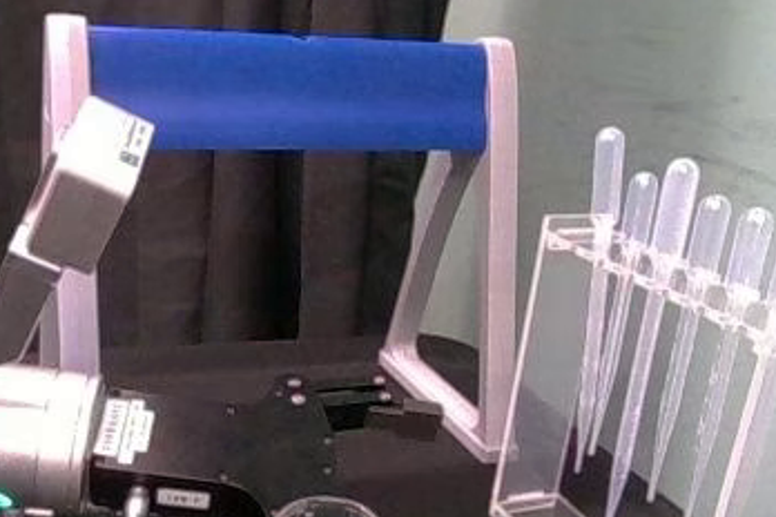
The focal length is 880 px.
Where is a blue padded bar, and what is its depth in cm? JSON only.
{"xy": [215, 90], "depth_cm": 51.2}
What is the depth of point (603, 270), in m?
0.466
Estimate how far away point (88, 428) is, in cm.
34.0
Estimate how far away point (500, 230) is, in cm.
57.6
